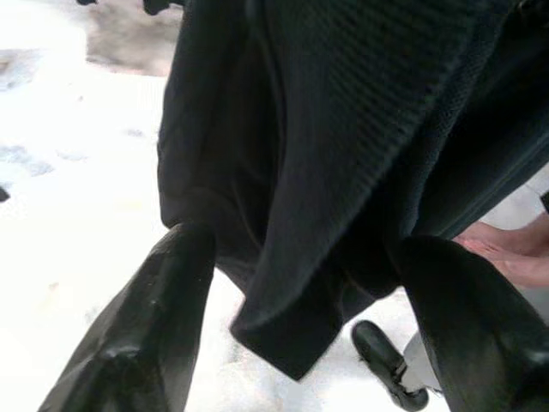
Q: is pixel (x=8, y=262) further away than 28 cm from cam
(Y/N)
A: Y
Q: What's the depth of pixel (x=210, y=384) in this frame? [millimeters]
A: 642 mm
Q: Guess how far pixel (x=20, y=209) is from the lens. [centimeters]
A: 72.7 cm
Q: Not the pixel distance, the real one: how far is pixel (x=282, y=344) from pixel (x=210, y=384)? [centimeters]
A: 58.3 cm
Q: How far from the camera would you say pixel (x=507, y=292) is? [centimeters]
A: 6.7 cm
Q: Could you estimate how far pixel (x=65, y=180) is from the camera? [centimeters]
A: 76.8 cm
